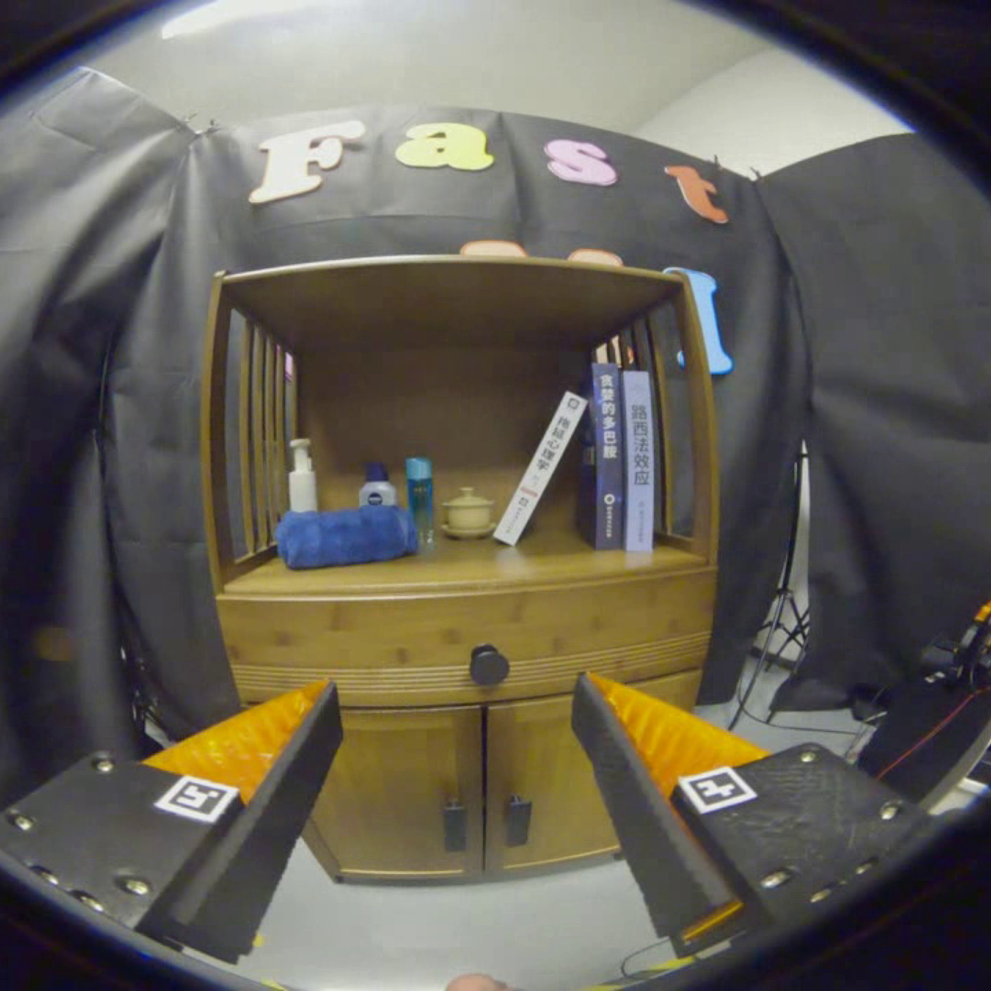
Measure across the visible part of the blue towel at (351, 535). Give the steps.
Actual span ≈ 17.4 cm
Opposite edges: (277, 542), (416, 530)
Span in pixels = √((416 − 277)² + (542 − 530)²) = 140 px
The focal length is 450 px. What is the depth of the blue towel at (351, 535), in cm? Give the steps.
Distance = focal length × actual span ÷ span in pixels = 450 × 17.4 ÷ 140 = 55.9 cm
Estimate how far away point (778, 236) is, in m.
0.809
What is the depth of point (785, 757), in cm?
6.5
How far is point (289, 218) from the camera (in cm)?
69.8
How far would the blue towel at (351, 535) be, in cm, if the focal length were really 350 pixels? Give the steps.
Distance = focal length × actual span ÷ span in pixels = 350 × 17.4 ÷ 140 = 43.5 cm
